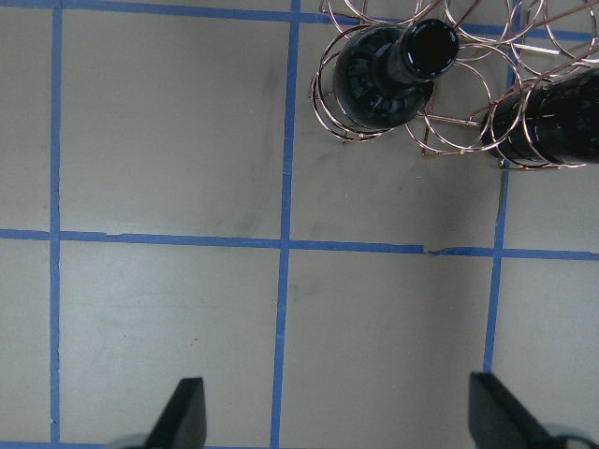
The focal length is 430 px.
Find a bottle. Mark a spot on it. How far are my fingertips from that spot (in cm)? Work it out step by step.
Where the fingertips would meet: pixel (334, 384), depth ≈ 16.0 cm
Bottle: pixel (387, 67), depth ≈ 25.0 cm
Forward = object depth - fingertip depth = 25.0 - 16.0 = 9.0 cm
Right of the fingertips ≈ 3.7 cm
Down from the fingertips ≈ -14.9 cm
Total distance = sqrt(forward^2 + right^2 + down^2) = sqrt(9.0^2 + 3.7^2 + (-14.9)^2) = 17.8 cm
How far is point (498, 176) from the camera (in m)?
0.473
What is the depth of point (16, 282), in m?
0.461
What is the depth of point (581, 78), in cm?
32.1
